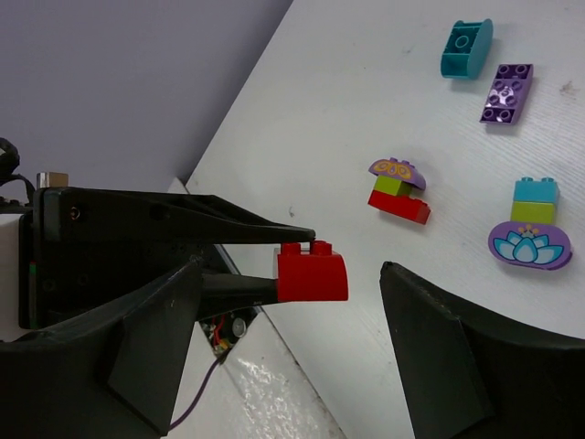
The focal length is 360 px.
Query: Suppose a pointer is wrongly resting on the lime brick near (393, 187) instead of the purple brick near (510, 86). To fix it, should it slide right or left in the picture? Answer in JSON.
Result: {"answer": "right"}
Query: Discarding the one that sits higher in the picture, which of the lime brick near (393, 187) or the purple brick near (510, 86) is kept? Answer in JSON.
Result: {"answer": "the lime brick"}
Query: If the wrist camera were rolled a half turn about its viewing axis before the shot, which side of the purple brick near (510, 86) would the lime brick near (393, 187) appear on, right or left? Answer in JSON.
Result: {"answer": "right"}
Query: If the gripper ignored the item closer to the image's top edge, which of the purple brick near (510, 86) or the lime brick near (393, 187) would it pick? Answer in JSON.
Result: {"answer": "the lime brick"}
